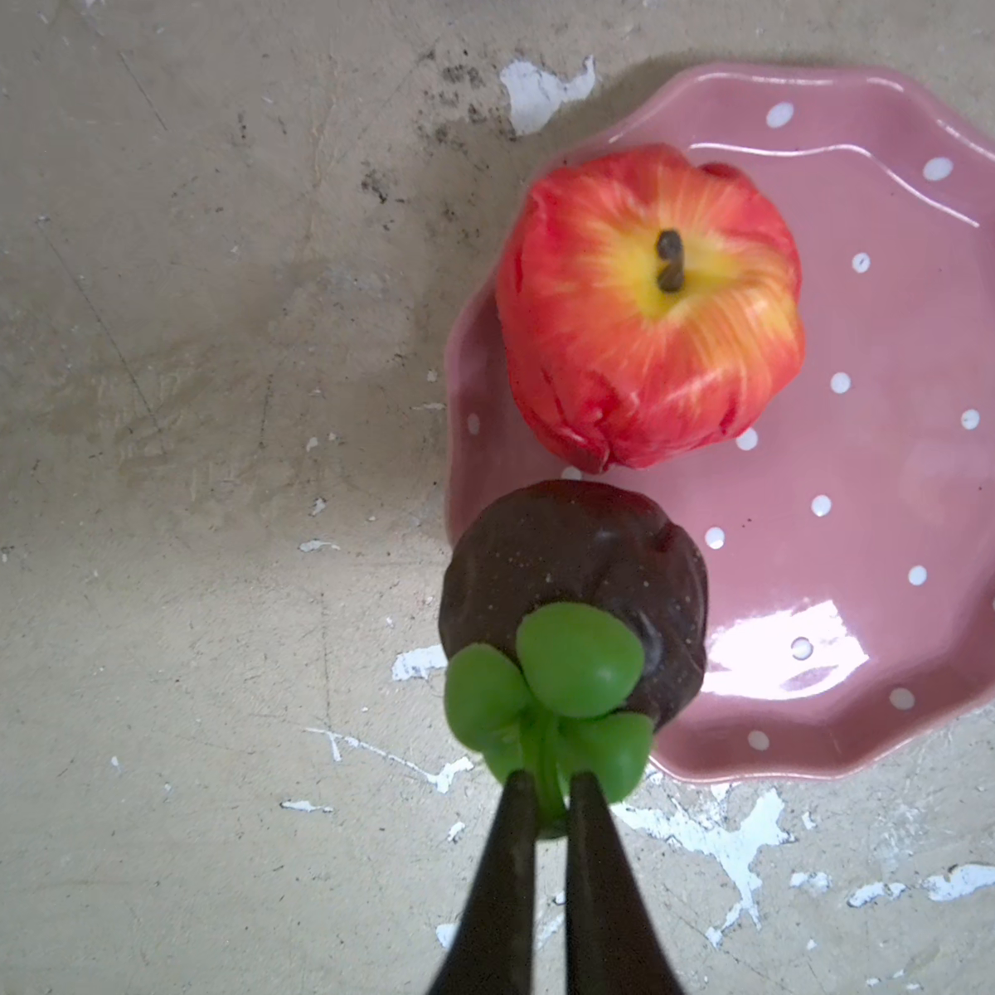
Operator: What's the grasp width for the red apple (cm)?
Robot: Around 6.1 centimetres
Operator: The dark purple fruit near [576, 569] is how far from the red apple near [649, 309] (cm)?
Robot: Around 4.9 centimetres
